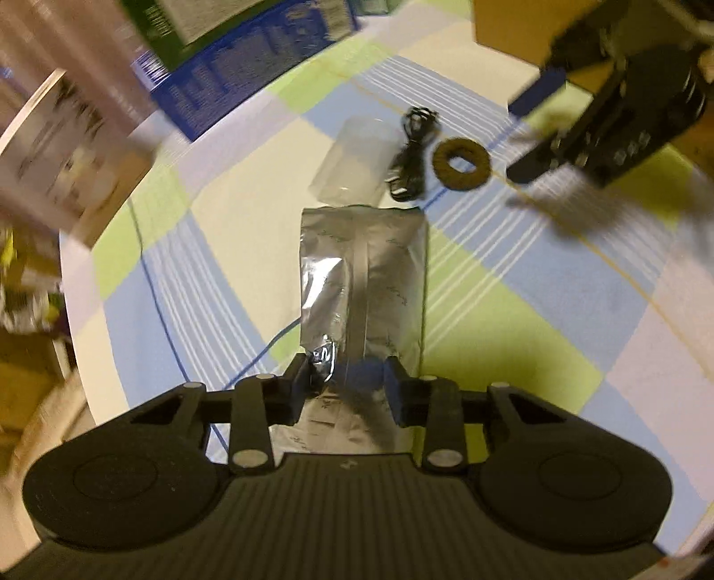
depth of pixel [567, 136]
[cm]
12.7 centimetres.
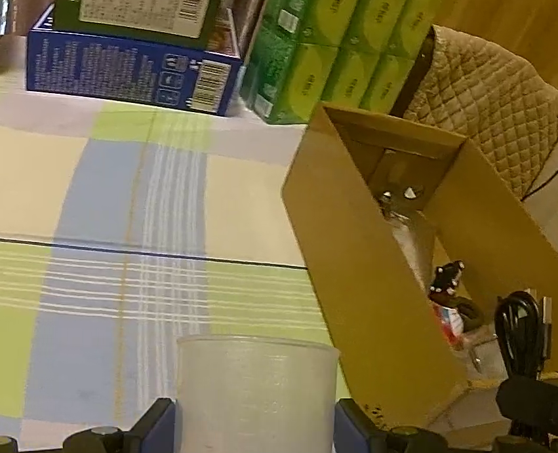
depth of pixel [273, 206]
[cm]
55.8 centimetres.
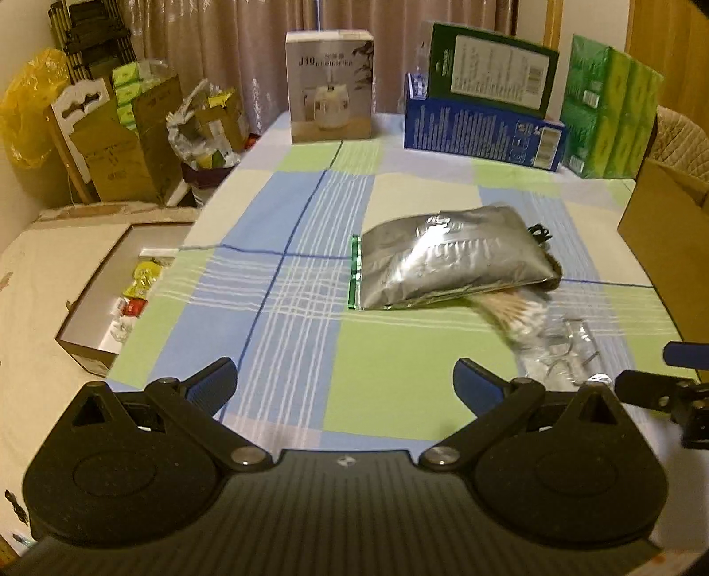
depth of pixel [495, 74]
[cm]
38.7 centimetres.
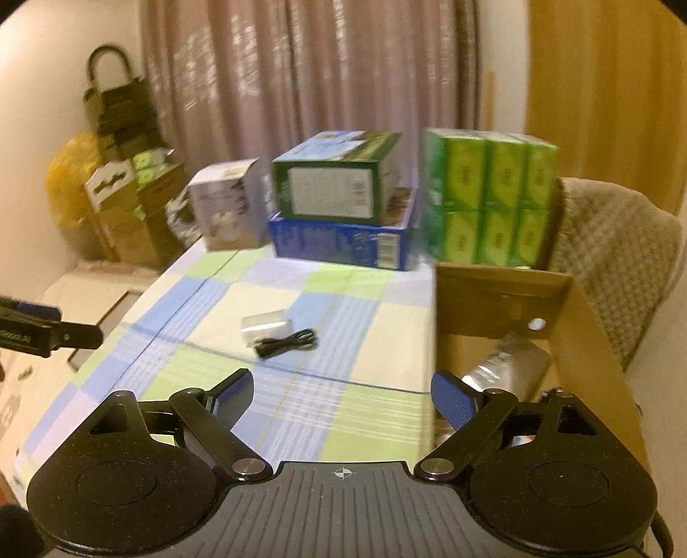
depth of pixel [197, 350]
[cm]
49.0 centimetres.
